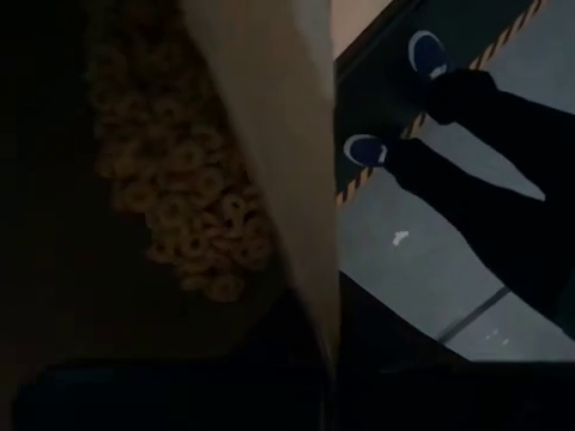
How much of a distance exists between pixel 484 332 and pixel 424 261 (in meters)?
0.48

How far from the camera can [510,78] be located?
58.03 inches

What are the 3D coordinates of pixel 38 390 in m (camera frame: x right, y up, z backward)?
(-0.023, -0.016, -0.035)

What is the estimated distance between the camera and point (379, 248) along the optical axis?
158.2cm

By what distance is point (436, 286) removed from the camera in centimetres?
165.1

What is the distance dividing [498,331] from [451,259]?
45.5 cm

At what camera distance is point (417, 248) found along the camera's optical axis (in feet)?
5.18

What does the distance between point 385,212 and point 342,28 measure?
1231mm

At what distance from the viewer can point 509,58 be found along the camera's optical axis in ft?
4.73

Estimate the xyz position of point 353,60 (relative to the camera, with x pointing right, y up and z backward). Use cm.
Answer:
(6.6, 15.3, -38.4)

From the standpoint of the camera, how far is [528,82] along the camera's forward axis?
1.48 m

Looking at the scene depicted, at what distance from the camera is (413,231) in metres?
1.55

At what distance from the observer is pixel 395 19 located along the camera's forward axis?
0.38 m

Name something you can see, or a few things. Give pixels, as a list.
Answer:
- cereal rings (183,180)
